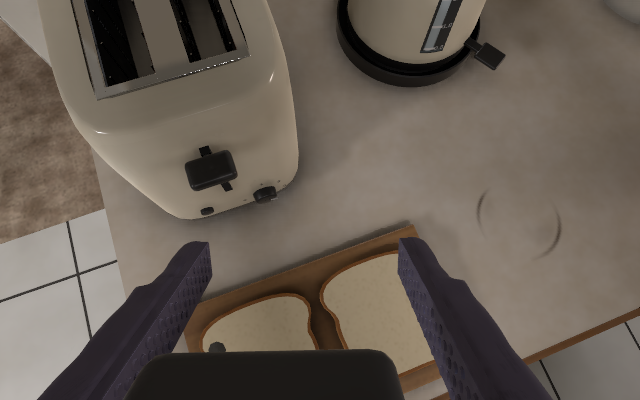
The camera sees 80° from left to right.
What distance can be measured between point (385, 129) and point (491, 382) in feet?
1.303

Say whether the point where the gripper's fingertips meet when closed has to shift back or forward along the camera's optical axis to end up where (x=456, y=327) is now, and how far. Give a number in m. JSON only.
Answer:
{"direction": "back", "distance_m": 0.063}

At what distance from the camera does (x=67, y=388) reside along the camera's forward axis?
0.276 ft

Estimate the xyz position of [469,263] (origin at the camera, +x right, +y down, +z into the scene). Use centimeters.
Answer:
(16.3, 6.9, 41.8)

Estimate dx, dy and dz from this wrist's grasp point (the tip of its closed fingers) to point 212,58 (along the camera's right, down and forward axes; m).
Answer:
(-0.066, -0.120, 0.091)

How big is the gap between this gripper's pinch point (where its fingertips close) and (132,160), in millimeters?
164

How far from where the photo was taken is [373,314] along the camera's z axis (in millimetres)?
374

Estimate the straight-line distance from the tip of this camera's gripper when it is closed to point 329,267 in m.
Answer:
0.236

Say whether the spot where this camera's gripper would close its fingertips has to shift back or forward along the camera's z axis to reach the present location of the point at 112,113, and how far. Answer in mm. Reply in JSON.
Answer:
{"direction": "forward", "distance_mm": 79}

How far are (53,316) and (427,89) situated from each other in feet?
4.382

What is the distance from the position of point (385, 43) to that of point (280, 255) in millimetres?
264

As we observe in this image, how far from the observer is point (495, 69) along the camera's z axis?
0.443 m

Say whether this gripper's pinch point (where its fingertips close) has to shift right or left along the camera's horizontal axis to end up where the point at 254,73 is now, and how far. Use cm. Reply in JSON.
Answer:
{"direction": "left", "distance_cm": 3.7}

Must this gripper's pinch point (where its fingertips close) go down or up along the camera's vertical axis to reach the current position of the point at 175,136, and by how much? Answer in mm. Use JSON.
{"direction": "up", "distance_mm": 67}

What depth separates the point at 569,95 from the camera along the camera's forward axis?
0.481 meters

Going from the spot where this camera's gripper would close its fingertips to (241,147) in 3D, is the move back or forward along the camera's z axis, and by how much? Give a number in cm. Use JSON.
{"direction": "forward", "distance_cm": 12.7}

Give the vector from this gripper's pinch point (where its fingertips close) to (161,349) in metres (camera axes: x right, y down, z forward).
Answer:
(-0.039, 0.019, -0.055)

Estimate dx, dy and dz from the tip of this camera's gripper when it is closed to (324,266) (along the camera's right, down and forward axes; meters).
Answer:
(0.011, 0.044, 0.231)

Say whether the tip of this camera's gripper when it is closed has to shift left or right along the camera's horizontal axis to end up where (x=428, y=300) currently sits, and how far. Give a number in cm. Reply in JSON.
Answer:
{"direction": "right", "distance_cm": 4.1}

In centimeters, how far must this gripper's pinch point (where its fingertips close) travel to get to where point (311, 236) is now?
25.4
